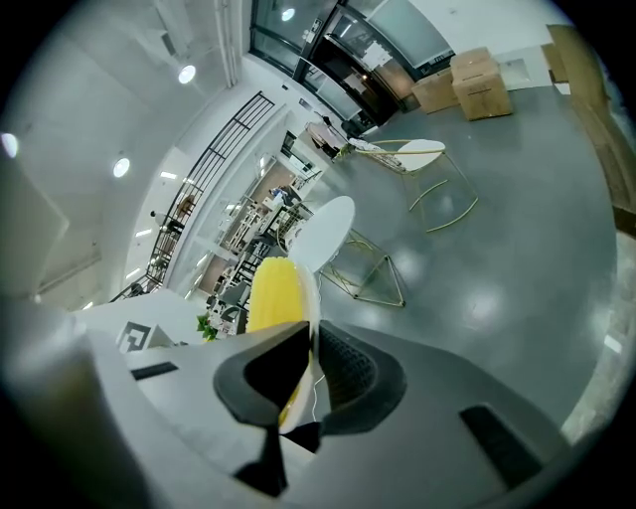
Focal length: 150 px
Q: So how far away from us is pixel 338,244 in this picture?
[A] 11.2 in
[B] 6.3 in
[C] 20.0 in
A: C
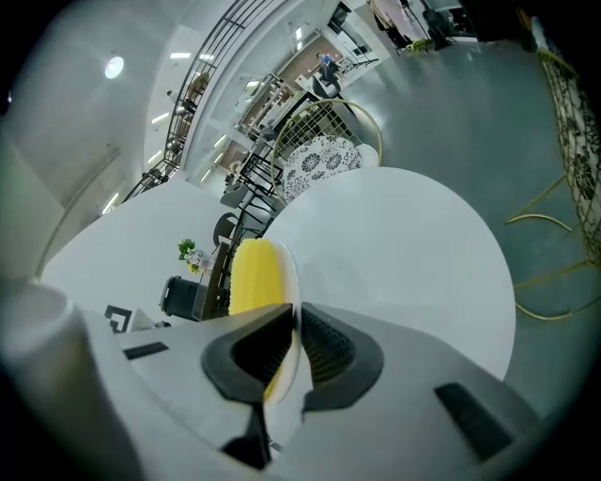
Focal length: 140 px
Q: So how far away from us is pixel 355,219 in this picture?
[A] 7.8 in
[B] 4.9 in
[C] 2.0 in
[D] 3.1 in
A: A
